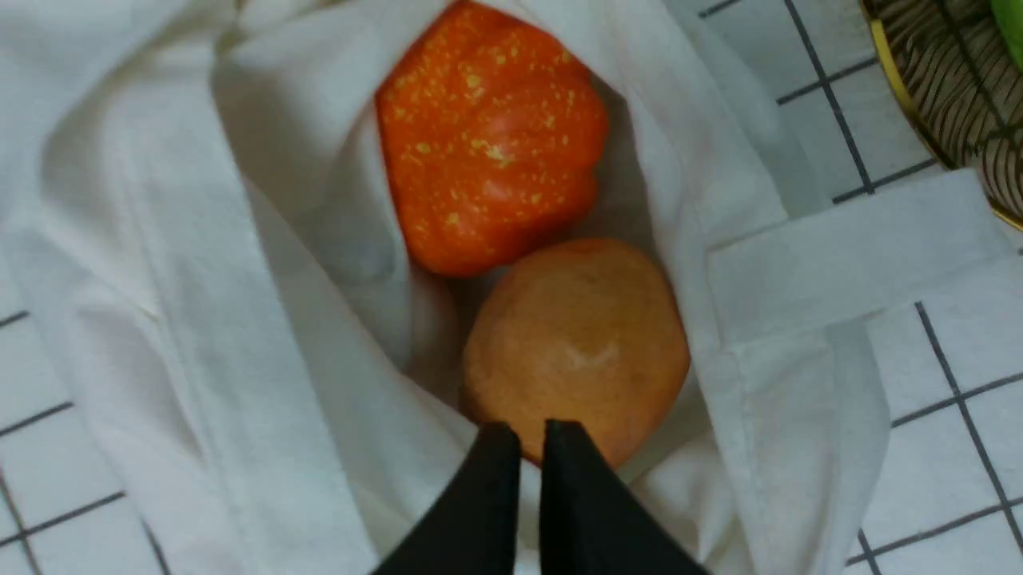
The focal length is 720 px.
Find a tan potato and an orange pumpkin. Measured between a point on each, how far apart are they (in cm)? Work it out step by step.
Tan potato: at (580, 344), depth ≈ 18.4 cm
Orange pumpkin: at (487, 135), depth ≈ 20.0 cm
Offset across the image ≈ 6.2 cm
Depth offset = 20.0 - 18.4 = 1.6 cm
Straight-line distance = √(offset across the image² + depth offset²) = √(6.2² + 1.6²) = 6.4 cm
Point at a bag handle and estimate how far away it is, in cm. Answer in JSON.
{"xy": [846, 255], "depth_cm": 16.2}
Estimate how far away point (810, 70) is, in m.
0.250
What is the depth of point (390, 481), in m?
0.166
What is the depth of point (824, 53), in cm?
25.0
